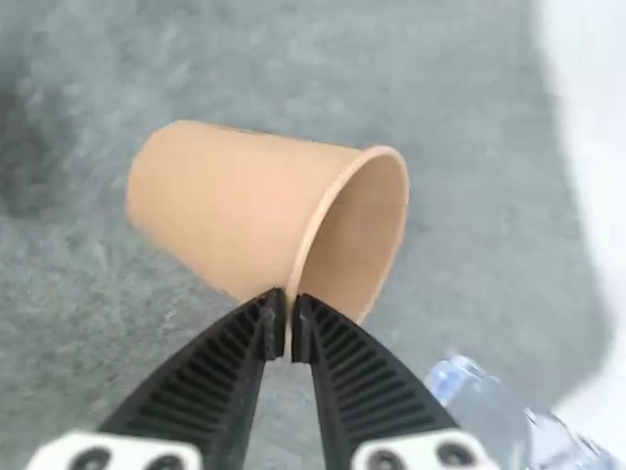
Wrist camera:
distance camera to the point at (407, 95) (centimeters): 28.1
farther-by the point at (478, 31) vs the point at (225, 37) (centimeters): 6.6
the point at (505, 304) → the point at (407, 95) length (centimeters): 21.1
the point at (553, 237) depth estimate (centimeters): 38.9
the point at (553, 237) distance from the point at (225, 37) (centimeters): 31.7
